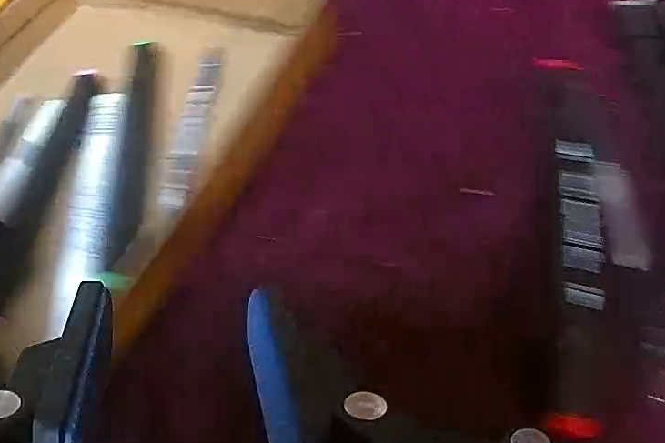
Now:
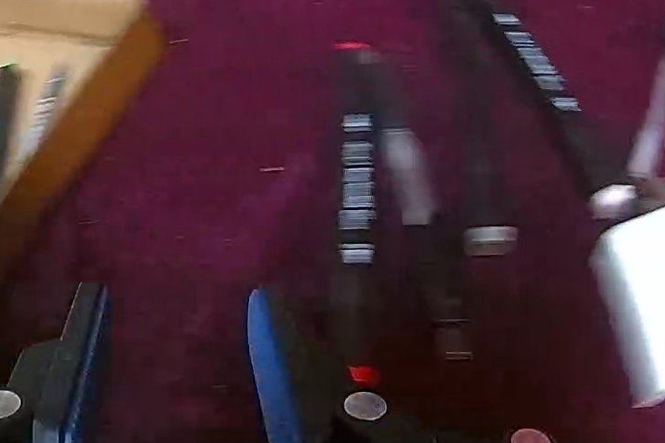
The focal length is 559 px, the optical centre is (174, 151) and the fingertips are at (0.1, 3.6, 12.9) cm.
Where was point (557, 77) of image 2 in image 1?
out of view
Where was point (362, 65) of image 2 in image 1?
[567, 88]
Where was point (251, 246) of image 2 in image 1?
[451, 275]
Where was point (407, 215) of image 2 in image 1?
[621, 255]
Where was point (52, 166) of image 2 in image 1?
[232, 171]
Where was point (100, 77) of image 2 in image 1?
[287, 70]
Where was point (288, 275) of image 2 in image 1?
[499, 312]
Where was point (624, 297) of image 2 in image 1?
out of view
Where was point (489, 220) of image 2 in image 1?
out of view
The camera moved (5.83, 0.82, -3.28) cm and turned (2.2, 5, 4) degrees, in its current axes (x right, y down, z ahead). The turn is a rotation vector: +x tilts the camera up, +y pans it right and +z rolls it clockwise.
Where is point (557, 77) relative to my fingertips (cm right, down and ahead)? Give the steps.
Same point in image 1: out of view, so can't triangulate
Depth by eye ~ 18.8 cm
Right of the camera ~ 15.6 cm
Down from the camera ~ -3.0 cm
Offset = (right, down, depth) - fingertips = (15.6, -3.0, 18.8) - (0.1, 3.6, 12.9) = (15.5, -6.6, 5.9) cm
Between the fingers? no
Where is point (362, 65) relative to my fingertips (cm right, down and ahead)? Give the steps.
Same point in image 1: (567, 88)
Lens distortion: too large to triangulate
Depth by eye ~ 23.0 cm
Right of the camera ~ 8.1 cm
Down from the camera ~ -3.7 cm
Offset = (right, down, depth) - fingertips = (8.1, -3.7, 23.0) - (0.1, 3.6, 12.9) = (8.0, -7.3, 10.1) cm
Between the fingers? no
